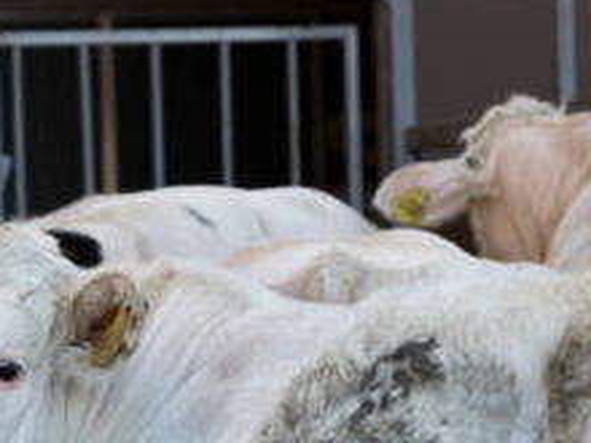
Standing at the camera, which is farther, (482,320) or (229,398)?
(229,398)

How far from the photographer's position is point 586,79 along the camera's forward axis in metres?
9.52

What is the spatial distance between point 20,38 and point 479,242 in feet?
5.93

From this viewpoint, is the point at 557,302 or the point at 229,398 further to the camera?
the point at 229,398

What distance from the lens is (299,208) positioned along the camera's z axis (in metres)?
5.94

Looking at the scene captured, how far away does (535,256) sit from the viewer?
220 inches

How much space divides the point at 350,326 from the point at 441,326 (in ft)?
0.57

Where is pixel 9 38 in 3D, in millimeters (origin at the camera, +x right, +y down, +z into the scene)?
(-1012, -647, 6422)

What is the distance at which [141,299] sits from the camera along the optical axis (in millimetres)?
3090

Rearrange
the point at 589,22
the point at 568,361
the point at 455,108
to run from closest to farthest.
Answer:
the point at 568,361 < the point at 589,22 < the point at 455,108

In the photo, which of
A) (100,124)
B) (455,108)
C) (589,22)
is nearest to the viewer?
(589,22)

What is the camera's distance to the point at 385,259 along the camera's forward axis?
13.2ft

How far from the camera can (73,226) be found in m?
5.15

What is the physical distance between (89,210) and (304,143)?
14.0 metres

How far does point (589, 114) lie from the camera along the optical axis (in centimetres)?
536

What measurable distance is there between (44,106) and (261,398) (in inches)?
616

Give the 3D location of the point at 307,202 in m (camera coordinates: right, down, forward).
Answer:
(0.04, -0.06, 6.02)

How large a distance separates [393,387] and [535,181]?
3.44 m

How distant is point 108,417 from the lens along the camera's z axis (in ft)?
10.5

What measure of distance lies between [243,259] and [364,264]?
70cm

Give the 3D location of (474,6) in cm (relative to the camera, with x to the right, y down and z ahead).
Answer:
(102, -122, 1049)

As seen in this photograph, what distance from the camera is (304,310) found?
3136 mm
